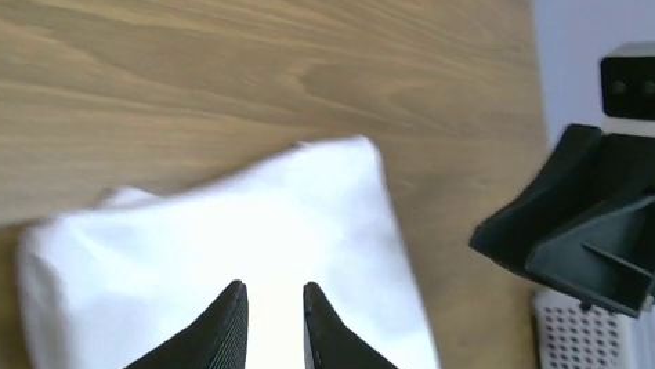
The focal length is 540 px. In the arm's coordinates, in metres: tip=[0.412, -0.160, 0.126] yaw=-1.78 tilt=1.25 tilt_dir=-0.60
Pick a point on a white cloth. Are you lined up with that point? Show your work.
White cloth: pixel (118, 274)
Going straight down, the gripper lands at: (94, 304)
Error right in the image ≈ 0.010 m
Error up in the image ≈ 0.012 m
Image right, in the arm's axes = (cos(yaw), sin(yaw)) = (cos(-1.78), sin(-1.78)) = (-0.208, -0.978)
Image up, in the arm's axes = (-sin(yaw), cos(yaw)) = (0.978, -0.208)
Move = error right · image right + error up · image up = 0.010 · (-0.208, -0.978) + 0.012 · (0.978, -0.208) = (0.010, -0.012) m
Target = tip + move = (0.412, -0.160) + (0.010, -0.012) = (0.422, -0.172) m
Distance to move = √(0.010² + (-0.012)²) = 0.016 m
Lined up (within 0.02 m)? 0.016 < 0.02, so yes
